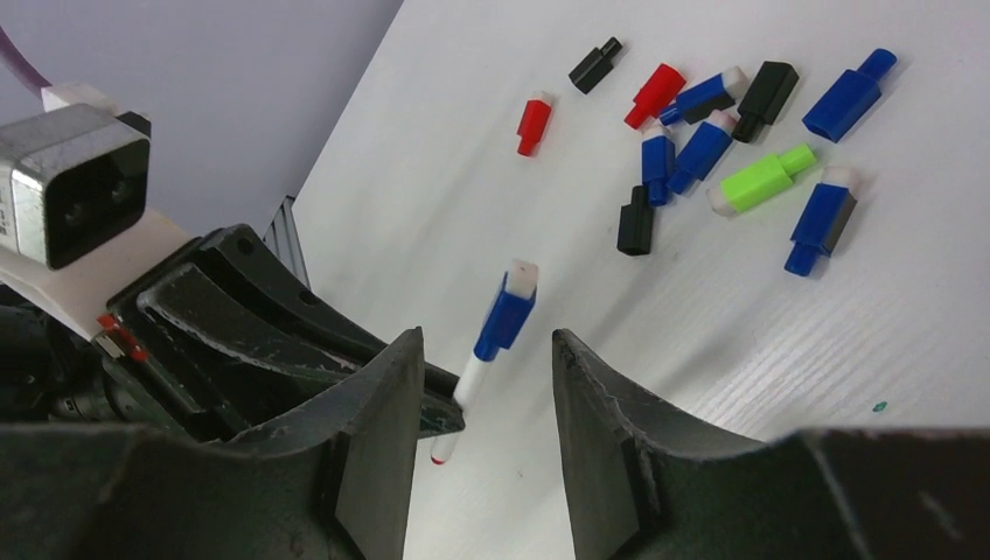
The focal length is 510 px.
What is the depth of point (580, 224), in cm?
28.3
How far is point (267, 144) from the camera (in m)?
0.63
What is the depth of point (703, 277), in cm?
22.2
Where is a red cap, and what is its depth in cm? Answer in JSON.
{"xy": [661, 88], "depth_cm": 25.3}
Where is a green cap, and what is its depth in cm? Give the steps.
Pixel: (758, 181)
Endpoints: (754, 164), (772, 196)
Size in pixels = sqrt((772 - 754)**2 + (196 - 164)**2) = 37 px
Actual size ~ 1.5 cm
Distance from the camera = focal length * actual size / size in pixels = 510 * 1.5 / 37 = 20.7 cm
